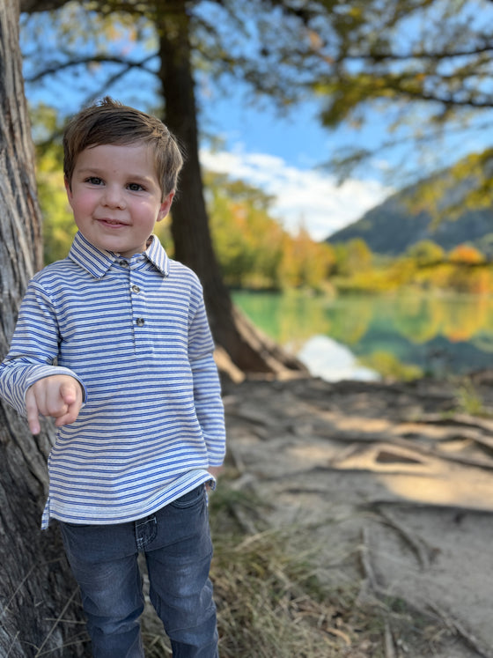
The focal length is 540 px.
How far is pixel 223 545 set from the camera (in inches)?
83.2

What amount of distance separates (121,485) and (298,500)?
189 centimetres

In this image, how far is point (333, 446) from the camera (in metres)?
3.80

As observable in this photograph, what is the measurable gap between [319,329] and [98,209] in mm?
17957

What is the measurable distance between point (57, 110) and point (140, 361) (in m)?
6.02

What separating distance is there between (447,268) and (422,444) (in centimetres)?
476

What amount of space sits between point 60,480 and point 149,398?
0.87 ft

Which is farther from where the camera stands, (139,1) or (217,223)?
(217,223)

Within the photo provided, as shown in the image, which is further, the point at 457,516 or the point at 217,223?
the point at 217,223

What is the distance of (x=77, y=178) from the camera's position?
1.20m

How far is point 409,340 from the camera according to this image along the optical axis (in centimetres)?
1770

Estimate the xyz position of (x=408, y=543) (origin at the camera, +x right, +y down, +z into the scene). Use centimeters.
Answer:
(72, 96, 244)

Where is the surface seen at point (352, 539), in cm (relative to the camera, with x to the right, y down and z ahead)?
(48, 95, 246)

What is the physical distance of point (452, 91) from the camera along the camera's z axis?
657cm

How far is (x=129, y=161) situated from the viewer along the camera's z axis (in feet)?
3.91

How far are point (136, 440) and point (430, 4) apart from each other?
253 inches

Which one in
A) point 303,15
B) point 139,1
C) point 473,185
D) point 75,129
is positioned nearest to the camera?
point 75,129

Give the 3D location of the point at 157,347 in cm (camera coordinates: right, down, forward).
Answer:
(-20, 4, 124)

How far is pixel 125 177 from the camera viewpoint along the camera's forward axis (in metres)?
1.19

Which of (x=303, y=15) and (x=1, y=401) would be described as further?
(x=303, y=15)

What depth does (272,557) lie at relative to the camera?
6.79 feet

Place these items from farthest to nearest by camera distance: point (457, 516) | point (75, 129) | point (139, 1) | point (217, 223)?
point (217, 223) → point (139, 1) → point (457, 516) → point (75, 129)

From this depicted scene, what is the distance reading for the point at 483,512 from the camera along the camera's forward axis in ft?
8.68
